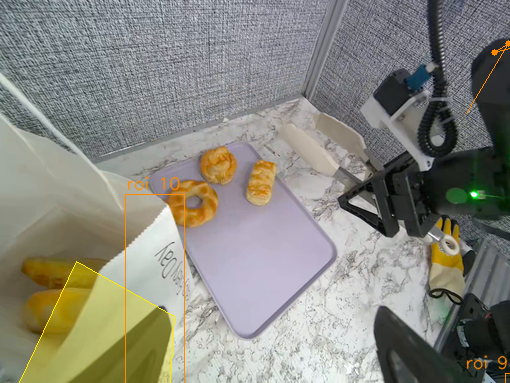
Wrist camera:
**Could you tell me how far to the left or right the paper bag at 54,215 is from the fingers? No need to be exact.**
Something like 300 millimetres to the left.

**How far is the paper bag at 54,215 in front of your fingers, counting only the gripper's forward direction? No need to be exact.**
Around 197 millimetres forward.

